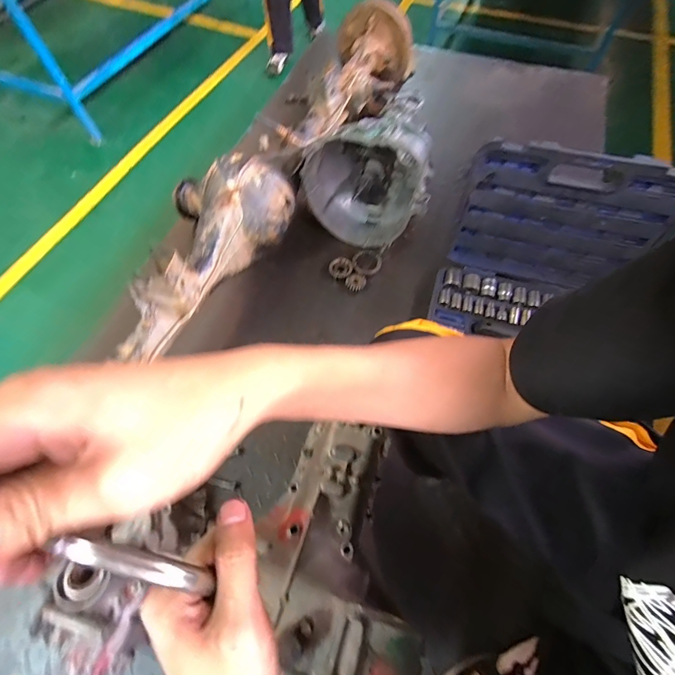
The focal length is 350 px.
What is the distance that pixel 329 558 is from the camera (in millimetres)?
413

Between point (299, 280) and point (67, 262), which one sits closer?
point (299, 280)

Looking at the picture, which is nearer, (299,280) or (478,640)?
(478,640)

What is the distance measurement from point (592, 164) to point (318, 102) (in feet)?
2.153

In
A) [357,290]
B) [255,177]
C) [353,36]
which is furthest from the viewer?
[353,36]

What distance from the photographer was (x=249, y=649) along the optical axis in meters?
0.176

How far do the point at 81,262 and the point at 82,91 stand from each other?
154.6 cm

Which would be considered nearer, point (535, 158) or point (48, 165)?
point (535, 158)

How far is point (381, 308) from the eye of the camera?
2.701 feet

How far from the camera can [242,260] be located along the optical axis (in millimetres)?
749

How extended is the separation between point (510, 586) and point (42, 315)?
5.095ft

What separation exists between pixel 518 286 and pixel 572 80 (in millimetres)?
1086

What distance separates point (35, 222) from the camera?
1865mm

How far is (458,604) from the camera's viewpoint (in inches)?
22.86

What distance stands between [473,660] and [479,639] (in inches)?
1.69

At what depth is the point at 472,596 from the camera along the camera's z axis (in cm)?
57.8

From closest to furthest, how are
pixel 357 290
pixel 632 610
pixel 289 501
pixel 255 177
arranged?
pixel 632 610
pixel 289 501
pixel 255 177
pixel 357 290

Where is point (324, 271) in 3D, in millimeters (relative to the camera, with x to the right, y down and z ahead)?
(-33, -165, 880)

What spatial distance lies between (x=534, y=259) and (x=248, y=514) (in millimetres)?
795

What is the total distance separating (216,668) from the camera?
17.5 centimetres

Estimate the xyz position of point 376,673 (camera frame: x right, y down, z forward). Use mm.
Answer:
(36, 315, 328)

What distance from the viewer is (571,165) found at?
60.9 cm

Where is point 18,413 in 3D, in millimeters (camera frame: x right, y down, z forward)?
(-105, 25, 115)
